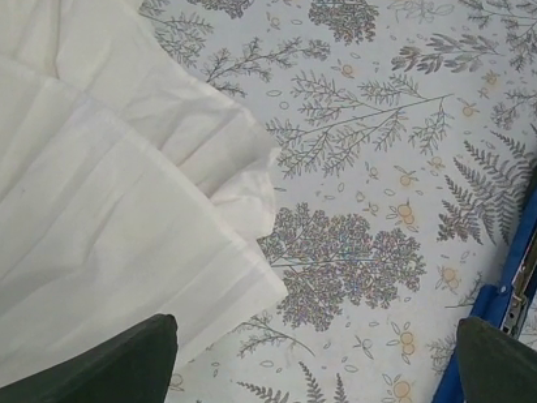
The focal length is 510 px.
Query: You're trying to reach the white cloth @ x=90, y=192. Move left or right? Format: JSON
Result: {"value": "left"}
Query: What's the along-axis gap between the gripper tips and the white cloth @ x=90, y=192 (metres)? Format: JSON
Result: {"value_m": 0.127}
